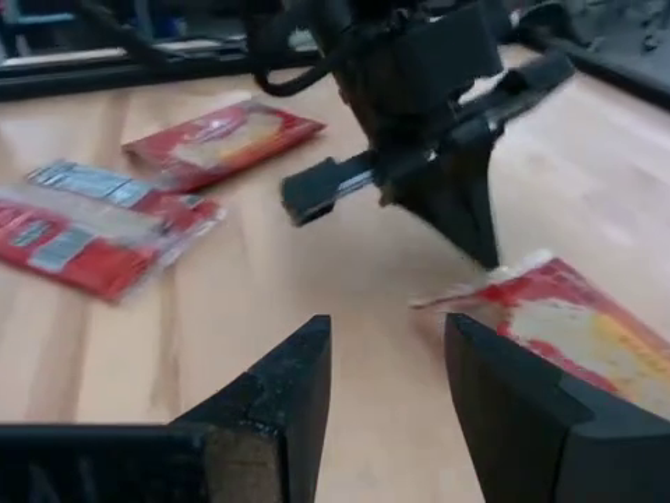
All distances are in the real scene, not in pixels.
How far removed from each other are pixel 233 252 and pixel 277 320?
6.8 centimetres

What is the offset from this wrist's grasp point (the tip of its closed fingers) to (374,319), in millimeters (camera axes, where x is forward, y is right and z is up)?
(135, 9, -17)

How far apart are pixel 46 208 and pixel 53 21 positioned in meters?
2.237

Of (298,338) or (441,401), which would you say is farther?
(441,401)

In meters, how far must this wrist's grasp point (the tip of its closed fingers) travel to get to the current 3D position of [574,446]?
0.056

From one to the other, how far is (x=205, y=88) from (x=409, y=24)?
0.381 m

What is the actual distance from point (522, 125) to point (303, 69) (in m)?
0.285

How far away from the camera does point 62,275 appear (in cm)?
27.1

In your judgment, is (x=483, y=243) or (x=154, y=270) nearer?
(x=483, y=243)

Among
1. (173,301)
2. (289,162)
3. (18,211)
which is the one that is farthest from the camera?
(289,162)

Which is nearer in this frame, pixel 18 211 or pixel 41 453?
pixel 41 453

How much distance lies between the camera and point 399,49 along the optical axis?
0.660 ft

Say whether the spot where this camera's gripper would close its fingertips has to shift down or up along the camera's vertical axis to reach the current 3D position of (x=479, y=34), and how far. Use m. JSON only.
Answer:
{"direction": "up", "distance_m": 0.116}

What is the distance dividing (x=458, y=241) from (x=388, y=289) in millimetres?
48

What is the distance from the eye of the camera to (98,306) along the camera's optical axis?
0.844 ft

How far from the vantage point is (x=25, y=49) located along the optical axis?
211.9 cm

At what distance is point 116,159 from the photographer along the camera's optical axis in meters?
0.396

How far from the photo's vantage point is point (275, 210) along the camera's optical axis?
1.074 ft

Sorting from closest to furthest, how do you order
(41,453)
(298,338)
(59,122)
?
(41,453)
(298,338)
(59,122)

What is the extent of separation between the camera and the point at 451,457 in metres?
0.183

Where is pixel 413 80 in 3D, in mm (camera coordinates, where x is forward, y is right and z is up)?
(205, 36, 78)

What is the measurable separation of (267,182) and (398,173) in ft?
0.483

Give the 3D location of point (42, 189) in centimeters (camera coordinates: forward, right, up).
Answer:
(33.2, -21.3, 4.5)

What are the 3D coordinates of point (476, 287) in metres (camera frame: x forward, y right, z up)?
(0.256, 0.081, -0.020)

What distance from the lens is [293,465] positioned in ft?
0.211

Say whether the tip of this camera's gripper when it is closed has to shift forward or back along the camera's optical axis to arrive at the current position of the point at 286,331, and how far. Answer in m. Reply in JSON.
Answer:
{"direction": "forward", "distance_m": 0.130}

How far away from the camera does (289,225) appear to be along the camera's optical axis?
31.3 cm
